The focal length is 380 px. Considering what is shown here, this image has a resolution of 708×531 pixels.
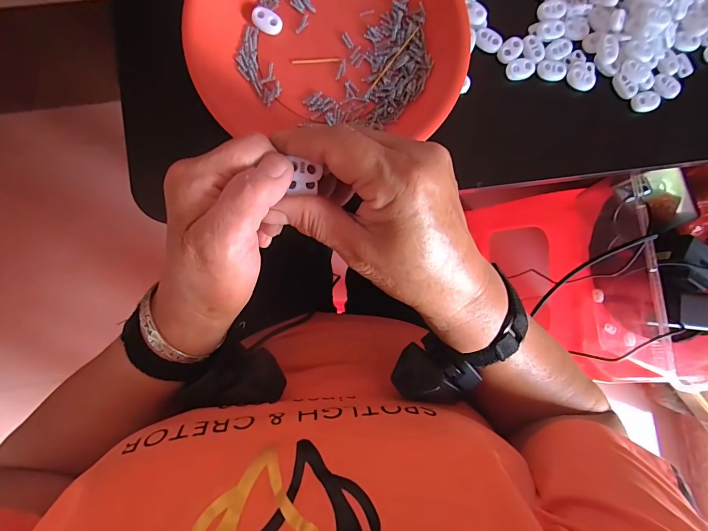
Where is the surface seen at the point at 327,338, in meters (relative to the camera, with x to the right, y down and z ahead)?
(-0.023, 0.064, 0.331)

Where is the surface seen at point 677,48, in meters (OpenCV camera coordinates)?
(0.263, -0.177, 0.306)

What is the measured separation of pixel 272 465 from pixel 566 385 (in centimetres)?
21.5

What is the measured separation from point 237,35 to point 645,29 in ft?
1.022

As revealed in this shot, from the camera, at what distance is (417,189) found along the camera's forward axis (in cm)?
16.9

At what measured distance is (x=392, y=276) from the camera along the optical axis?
0.638ft

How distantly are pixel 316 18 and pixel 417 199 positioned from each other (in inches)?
7.91

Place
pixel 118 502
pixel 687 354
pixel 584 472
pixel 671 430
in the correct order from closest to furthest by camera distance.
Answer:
pixel 118 502 → pixel 584 472 → pixel 687 354 → pixel 671 430

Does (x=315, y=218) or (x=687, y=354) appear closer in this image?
(x=315, y=218)

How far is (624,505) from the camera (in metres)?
0.185

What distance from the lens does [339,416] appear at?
211 millimetres

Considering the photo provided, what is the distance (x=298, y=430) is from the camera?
0.200 metres

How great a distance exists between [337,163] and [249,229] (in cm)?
5.2

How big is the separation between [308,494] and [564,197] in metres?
0.614

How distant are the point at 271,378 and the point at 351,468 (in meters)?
0.082

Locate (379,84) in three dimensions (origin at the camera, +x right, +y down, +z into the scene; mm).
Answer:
(19, -136, 283)

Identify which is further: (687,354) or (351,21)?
(687,354)

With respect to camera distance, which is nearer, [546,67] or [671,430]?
[546,67]

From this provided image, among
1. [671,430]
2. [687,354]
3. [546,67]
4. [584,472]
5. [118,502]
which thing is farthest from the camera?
[671,430]

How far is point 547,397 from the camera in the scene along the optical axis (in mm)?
269

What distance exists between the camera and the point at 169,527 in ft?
0.524

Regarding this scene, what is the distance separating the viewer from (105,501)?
0.171 metres

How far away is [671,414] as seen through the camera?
1097 millimetres
